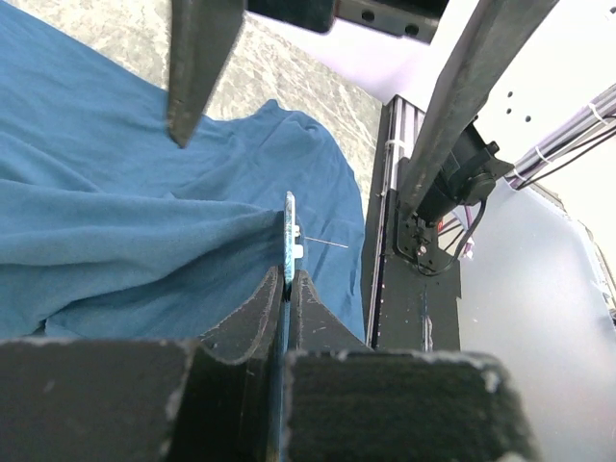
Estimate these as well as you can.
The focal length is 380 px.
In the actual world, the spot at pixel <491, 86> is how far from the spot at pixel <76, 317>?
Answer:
~26.0 cm
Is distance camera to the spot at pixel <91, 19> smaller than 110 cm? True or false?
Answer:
True.
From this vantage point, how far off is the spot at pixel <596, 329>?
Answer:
Roughly 63.0 cm.
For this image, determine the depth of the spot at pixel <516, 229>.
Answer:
Depth: 67.8 cm.
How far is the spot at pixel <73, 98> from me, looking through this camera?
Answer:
It's 36.5 cm away.
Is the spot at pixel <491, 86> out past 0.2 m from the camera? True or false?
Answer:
False.
